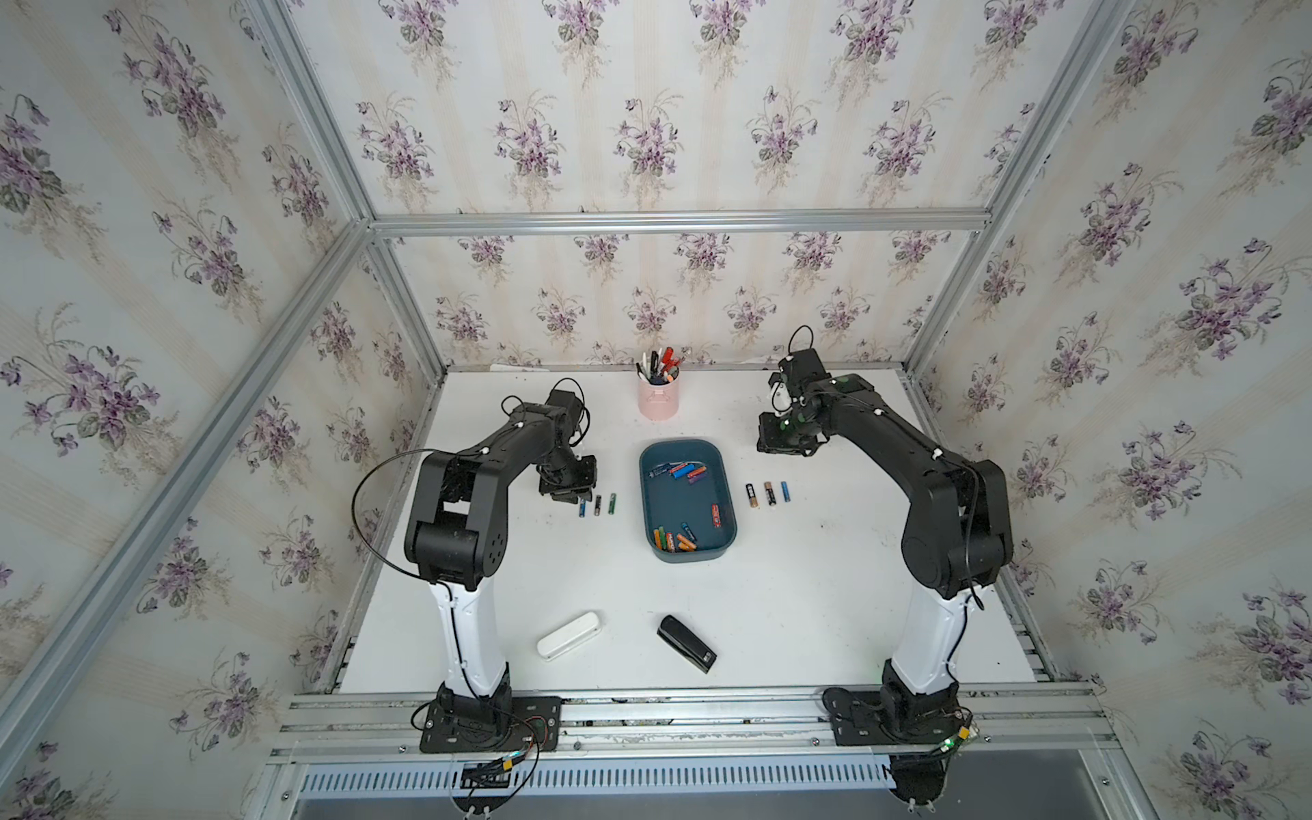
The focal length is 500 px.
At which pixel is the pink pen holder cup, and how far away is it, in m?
(657, 404), 1.096 m
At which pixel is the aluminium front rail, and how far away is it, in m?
(1061, 721), 0.755 m
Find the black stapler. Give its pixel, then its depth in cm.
(693, 651), 78.5 cm
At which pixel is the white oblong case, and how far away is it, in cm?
(553, 643), 79.3 cm
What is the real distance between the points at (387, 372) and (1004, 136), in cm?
126.8
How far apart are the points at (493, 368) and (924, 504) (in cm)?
102.2
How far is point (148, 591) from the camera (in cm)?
56.4
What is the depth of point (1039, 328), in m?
0.879
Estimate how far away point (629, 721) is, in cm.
76.4
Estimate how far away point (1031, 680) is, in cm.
79.5
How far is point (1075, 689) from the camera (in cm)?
79.6
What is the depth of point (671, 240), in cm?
102.7
